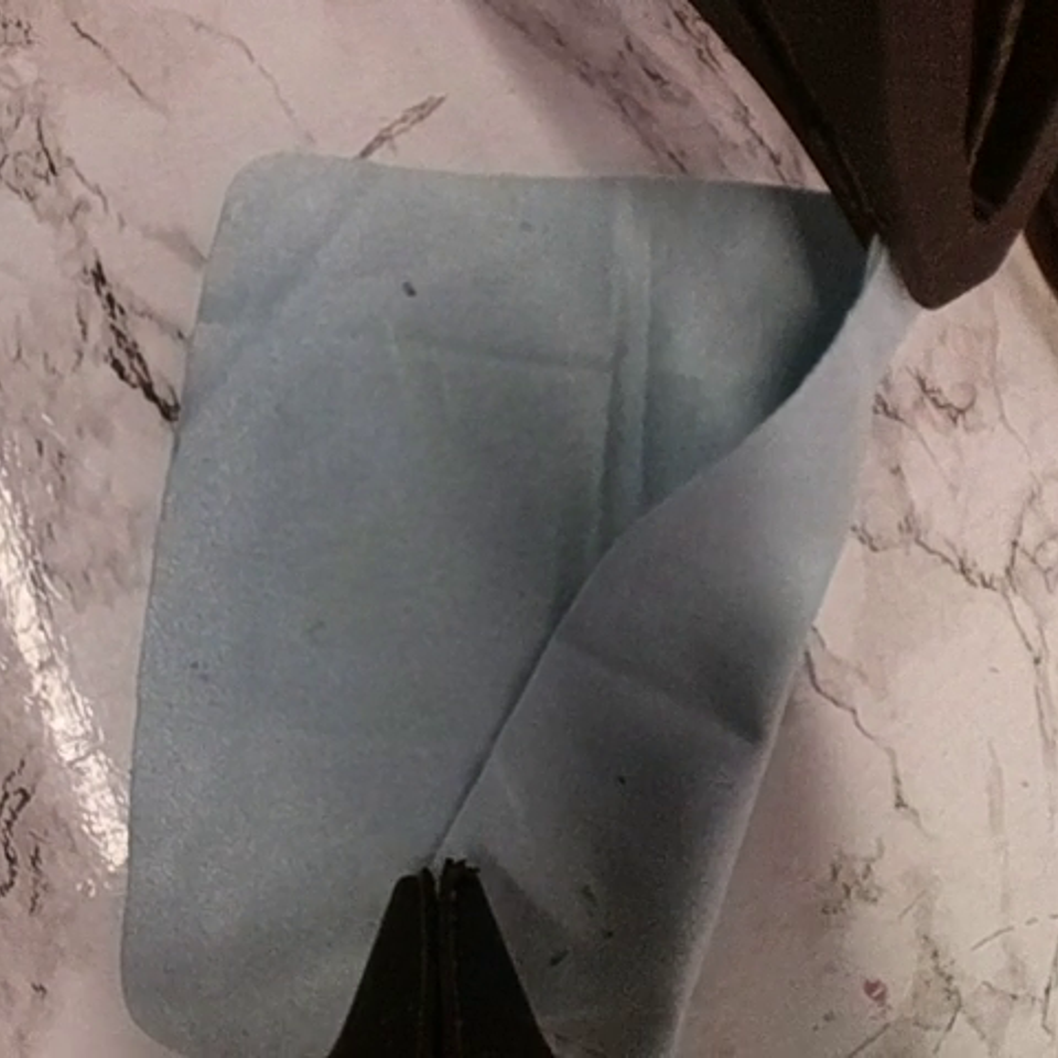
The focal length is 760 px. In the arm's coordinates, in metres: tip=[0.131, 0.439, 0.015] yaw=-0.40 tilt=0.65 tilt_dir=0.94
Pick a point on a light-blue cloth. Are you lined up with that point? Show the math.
Light-blue cloth: at (521, 439)
Where the gripper would land if it went straight down: (430, 900)
Gap right in the image: about 0.014 m
Gap up in the image: about 0.065 m
Image right, in the arm's axes = (cos(yaw), sin(yaw)) = (cos(-0.40), sin(-0.40)) = (0.921, -0.389)
Image up, in the arm's axes = (-sin(yaw), cos(yaw)) = (0.389, 0.921)
Move = gap right * image right + gap up * image up = 0.014 * (0.921, -0.389) + 0.065 * (0.389, 0.921) = (0.038, 0.054) m
Goal = tip + move = (0.131, 0.439) + (0.038, 0.054) = (0.169, 0.493) m
Length of the move = sqrt(0.038^2 + 0.054^2) = 0.066 m
Lined up (within 0.02 m)? 0.066 >= 0.02, so no
